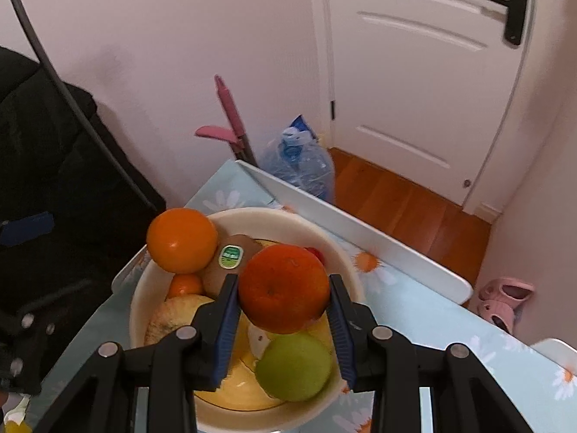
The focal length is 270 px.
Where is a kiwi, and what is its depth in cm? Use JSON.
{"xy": [233, 253], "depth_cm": 21.3}
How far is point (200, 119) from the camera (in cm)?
74.6
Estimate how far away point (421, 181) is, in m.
1.169
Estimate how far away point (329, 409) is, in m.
0.166
